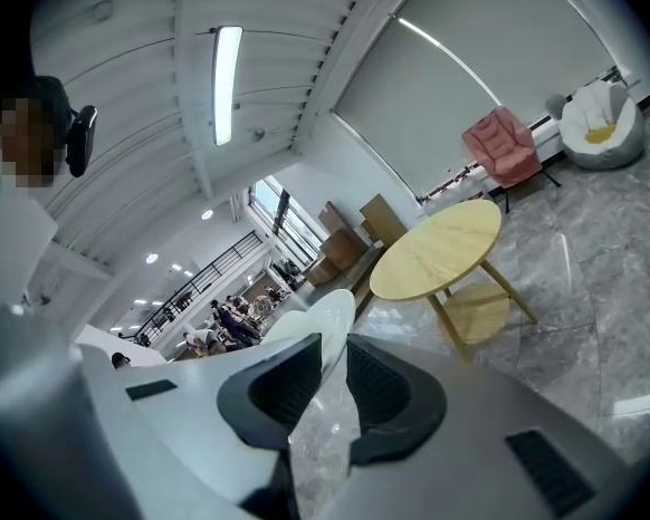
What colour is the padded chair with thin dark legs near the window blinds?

Pinkish red

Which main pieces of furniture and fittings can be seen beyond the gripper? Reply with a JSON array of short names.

["round table", "folding-style chair", "bean bag seat", "white chair", "cardboard boxes", "window blinds", "ceiling light", "railing"]

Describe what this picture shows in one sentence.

A tilted wide-angle view past a gripper's two black fingers shows a large white-walled indoor space with a round wooden table, some seats near covered windows, and people in the background.

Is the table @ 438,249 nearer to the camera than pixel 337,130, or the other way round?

table @ 438,249

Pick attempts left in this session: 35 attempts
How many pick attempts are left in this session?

35 attempts

